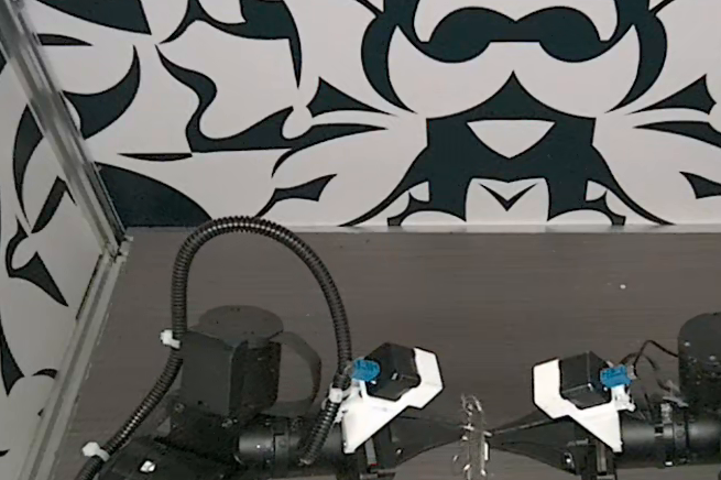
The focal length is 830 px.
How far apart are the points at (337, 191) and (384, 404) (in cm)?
69.8
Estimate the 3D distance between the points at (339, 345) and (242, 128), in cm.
67.7
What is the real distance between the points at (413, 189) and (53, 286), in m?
0.509
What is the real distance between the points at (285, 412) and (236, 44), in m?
0.604
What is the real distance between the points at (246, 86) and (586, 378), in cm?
72.9
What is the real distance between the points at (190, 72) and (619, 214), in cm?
63.5
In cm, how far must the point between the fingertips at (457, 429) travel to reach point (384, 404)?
12.1
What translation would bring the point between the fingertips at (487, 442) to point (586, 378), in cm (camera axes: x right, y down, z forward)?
6.4, -6.0, -11.3
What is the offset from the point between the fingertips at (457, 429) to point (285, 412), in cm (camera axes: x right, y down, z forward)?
-12.4, -2.3, -7.5
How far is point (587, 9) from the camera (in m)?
1.014
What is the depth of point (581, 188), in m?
1.218
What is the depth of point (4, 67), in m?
1.014
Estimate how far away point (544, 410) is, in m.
0.584
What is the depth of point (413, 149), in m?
1.164
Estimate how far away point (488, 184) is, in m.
1.215
